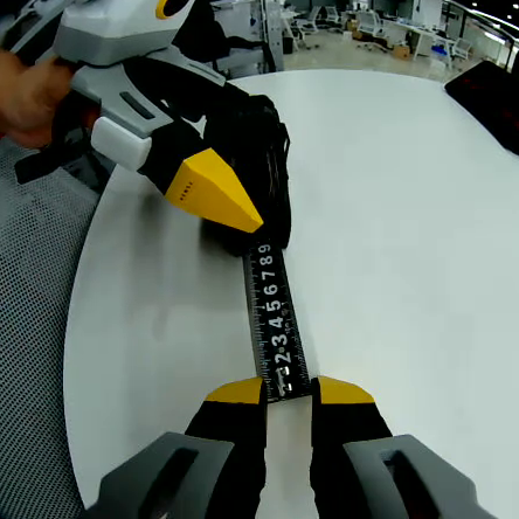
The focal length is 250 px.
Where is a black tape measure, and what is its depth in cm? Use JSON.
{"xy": [278, 350], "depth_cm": 11.3}
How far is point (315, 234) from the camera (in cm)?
17.8
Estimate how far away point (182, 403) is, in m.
0.121
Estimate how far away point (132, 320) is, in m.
0.150
